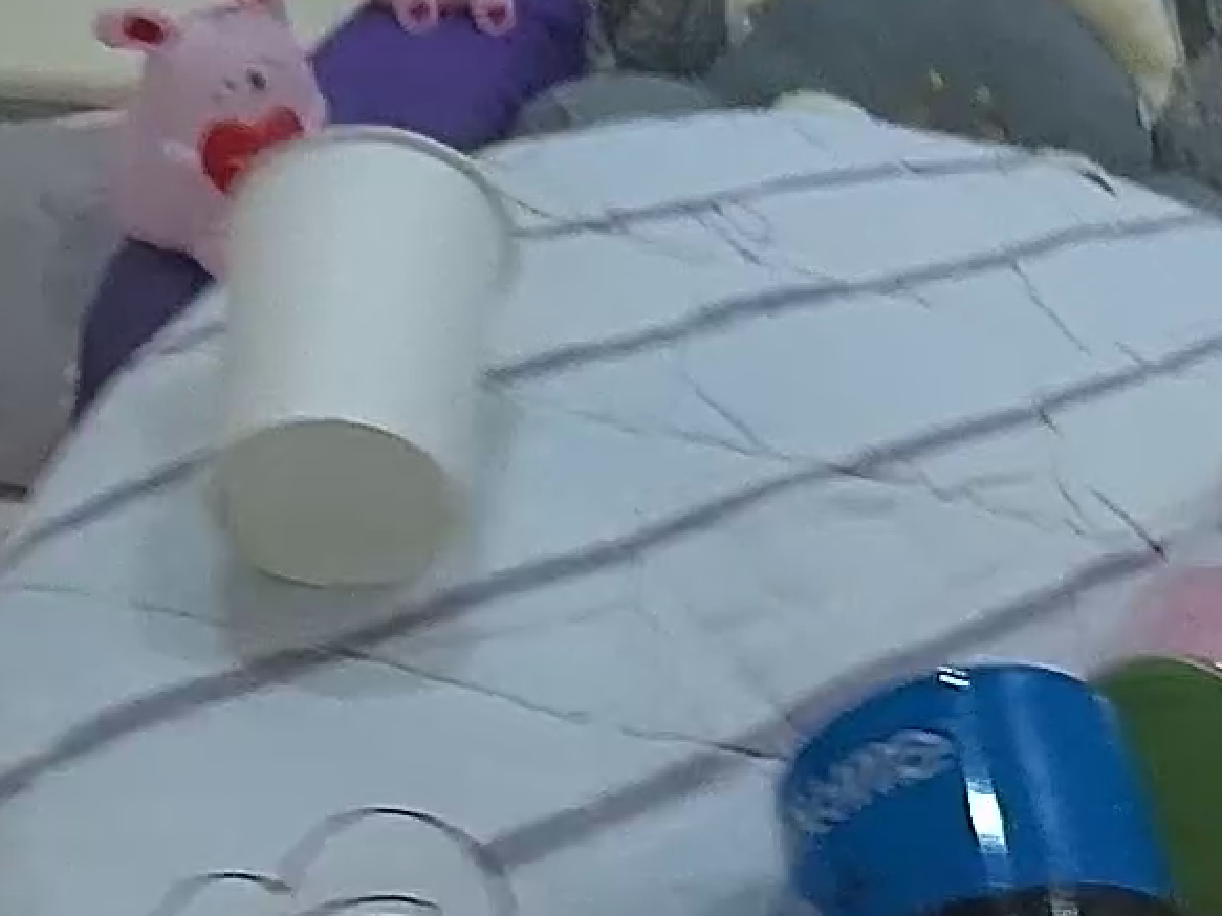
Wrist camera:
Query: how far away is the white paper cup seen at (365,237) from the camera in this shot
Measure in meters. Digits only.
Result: 0.270
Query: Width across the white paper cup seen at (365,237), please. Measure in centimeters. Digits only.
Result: 5.5
